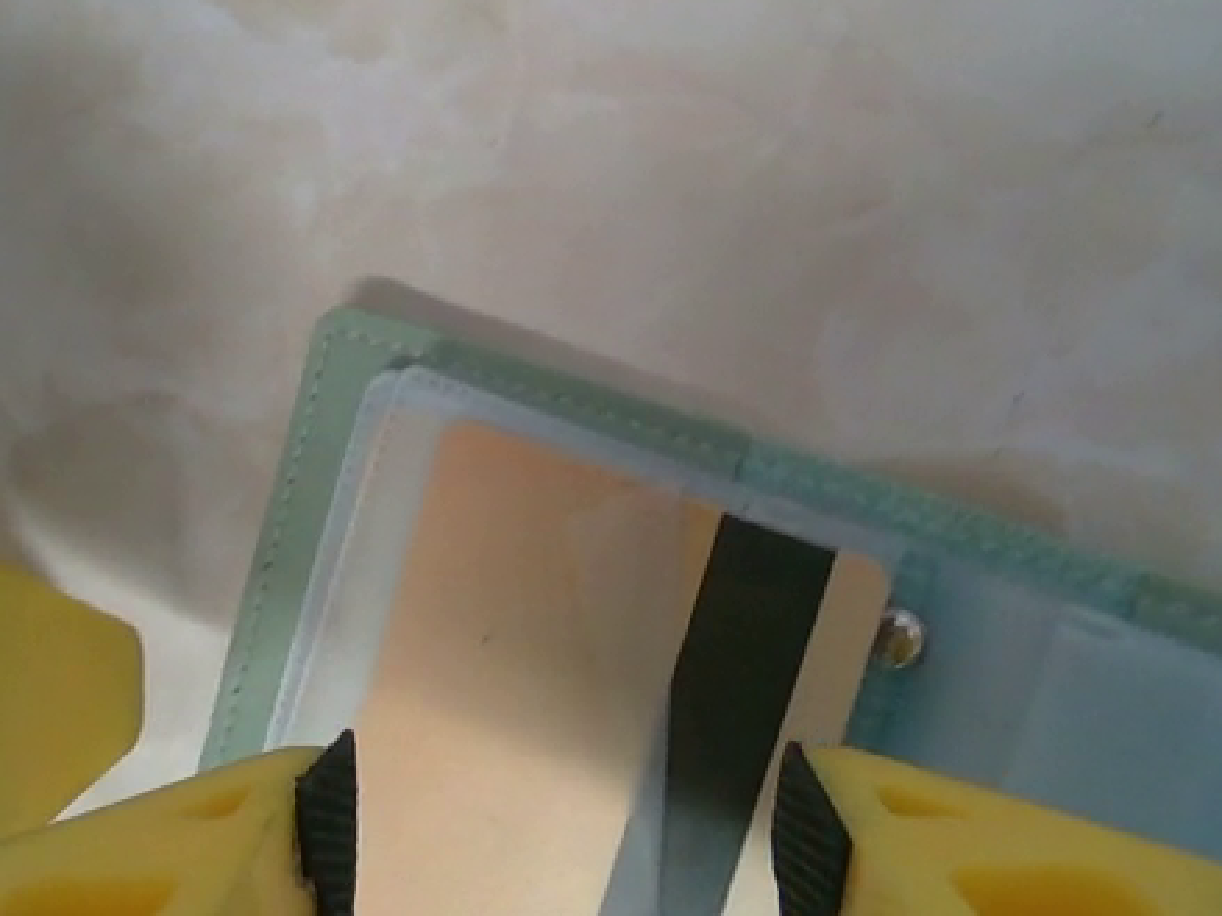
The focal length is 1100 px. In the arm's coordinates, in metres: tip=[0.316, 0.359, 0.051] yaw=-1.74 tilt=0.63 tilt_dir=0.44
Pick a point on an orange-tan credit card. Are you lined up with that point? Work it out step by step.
Orange-tan credit card: pixel (533, 658)
Going straight down, the gripper lands at: (692, 700)
Offset right in the picture ~ -0.021 m
Offset up in the picture ~ 0.004 m
Picture right, in the arm's axes = (cos(yaw), sin(yaw)) = (cos(-1.74), sin(-1.74)) = (-0.168, -0.986)
Picture up, in the arm's axes = (-sin(yaw), cos(yaw)) = (0.986, -0.168)
Move = offset right * picture right + offset up * picture up = -0.021 * (-0.168, -0.986) + 0.004 * (0.986, -0.168) = (0.007, 0.020) m
Target = tip + move = (0.316, 0.359) + (0.007, 0.020) = (0.323, 0.379) m
Length of the move = sqrt(0.007**2 + 0.020**2) = 0.021 m
Lined up (within 0.02 m)? 0.021 >= 0.02, so no
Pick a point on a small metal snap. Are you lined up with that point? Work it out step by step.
Small metal snap: pixel (897, 636)
Going straight down, the gripper lands at: (692, 700)
Offset right in the picture ~ 0.024 m
Offset up in the picture ~ 0.009 m
Picture right, in the arm's axes = (cos(yaw), sin(yaw)) = (cos(-1.74), sin(-1.74)) = (-0.168, -0.986)
Picture up, in the arm's axes = (-sin(yaw), cos(yaw)) = (0.986, -0.168)
Move = offset right * picture right + offset up * picture up = 0.024 * (-0.168, -0.986) + 0.009 * (0.986, -0.168) = (0.005, -0.025) m
Target = tip + move = (0.316, 0.359) + (0.005, -0.025) = (0.321, 0.334) m
Length of the move = sqrt(0.005**2 + (-0.025)**2) = 0.025 m
Lined up (within 0.02 m)? 0.025 >= 0.02, so no
